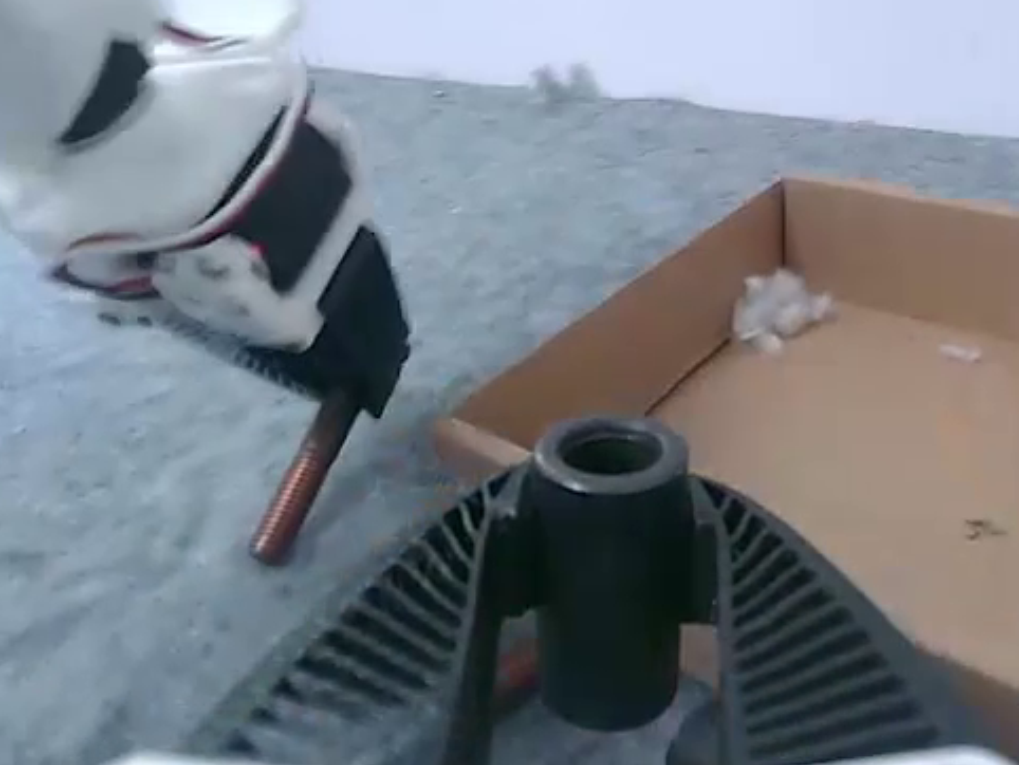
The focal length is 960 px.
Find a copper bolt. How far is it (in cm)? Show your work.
Location: (337, 415)
Opposite edges: (262, 561), (345, 395)
Apparent size = √((345 − 262)² + (561 − 395)²) = 186 px
Physical size ≈ 5.4 cm
Distance = focal length × physical size ÷ apparent size = 960 × 5.4 ÷ 186 = 27.9 cm
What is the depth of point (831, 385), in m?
0.34
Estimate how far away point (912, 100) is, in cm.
53.5
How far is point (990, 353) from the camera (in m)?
0.35
